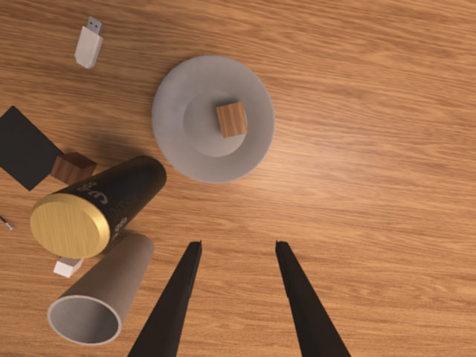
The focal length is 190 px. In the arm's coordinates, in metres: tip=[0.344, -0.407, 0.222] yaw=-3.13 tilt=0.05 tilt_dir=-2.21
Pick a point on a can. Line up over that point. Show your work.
Can: pixel (96, 207)
Where the gripper would land: (235, 168)
Error right in the image ≈ -0.097 m
Error up in the image ≈ 0.005 m, ignoring height (the point only appears below the landing spot because of the viewpoint)
Image right, in the arm's axes = (cos(yaw), sin(yaw)) = (cos(-3.13), sin(-3.13)) = (-1.000, -0.012)
Image up, in the arm's axes = (-sin(yaw), cos(yaw)) = (0.012, -1.000)
Move = error right × image right + error up × image up = -0.097 × (-1.000, -0.012) + 0.005 × (0.012, -1.000) = (0.097, -0.004) m
New position = tip + move = (0.344, -0.407) + (0.097, -0.004) = (0.441, -0.411) m
Length of the move = √(0.097² + (-0.004)²) = 0.097 m
Already lined up (within 0.02 m)? 0.097 ≥ 0.02, so no
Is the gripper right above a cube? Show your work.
Cube: pixel (73, 168)
Where the gripper would land: (235, 168)
Error right in the image ≈ -0.192 m
Error up in the image ≈ 0.006 m
Image right, in the arm's axes = (cos(yaw), sin(yaw)) = (cos(-3.13), sin(-3.13)) = (-1.000, -0.012)
Image up, in the arm's axes = (-sin(yaw), cos(yaw)) = (0.012, -1.000)
Move = error right × image right + error up × image up = -0.192 × (-1.000, -0.012) + 0.006 × (0.012, -1.000) = (0.192, -0.004) m
New position = tip + move = (0.344, -0.407) + (0.192, -0.004) = (0.536, -0.411) m
Length of the move = √(0.192² + (-0.004)²) = 0.192 m
Lined up (within 0.02 m)? 0.192 ≥ 0.02, so no
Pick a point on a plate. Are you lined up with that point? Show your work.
Plate: pixel (198, 121)
Where the gripper would land: (235, 168)
Error right in the image ≈ -0.045 m
Error up in the image ≈ 0.058 m
Image right, in the arm's axes = (cos(yaw), sin(yaw)) = (cos(-3.13), sin(-3.13)) = (-1.000, -0.012)
Image up, in the arm's axes = (-sin(yaw), cos(yaw)) = (0.012, -1.000)
Move = error right × image right + error up × image up = -0.045 × (-1.000, -0.012) + 0.058 × (0.012, -1.000) = (0.046, -0.057) m
New position = tip + move = (0.344, -0.407) + (0.046, -0.057) = (0.390, -0.464) m
Length of the move = √(0.046² + (-0.057)²) = 0.073 m
Lined up (within 0.02 m)? 0.073 ≥ 0.02, so no
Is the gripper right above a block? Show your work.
Block: pixel (232, 120)
Where the gripper would land: (235, 168)
Error right in the image ≈ -0.003 m
Error up in the image ≈ 0.060 m
Image right, in the arm's axes = (cos(yaw), sin(yaw)) = (cos(-3.13), sin(-3.13)) = (-1.000, -0.012)
Image up, in the arm's axes = (-sin(yaw), cos(yaw)) = (0.012, -1.000)
Move = error right × image right + error up × image up = -0.003 × (-1.000, -0.012) + 0.060 × (0.012, -1.000) = (0.004, -0.060) m
New position = tip + move = (0.344, -0.407) + (0.004, -0.060) = (0.348, -0.467) m
Length of the move = √(0.004² + (-0.060)²) = 0.060 m
Lined up (within 0.02 m)? 0.060 ≥ 0.02, so no
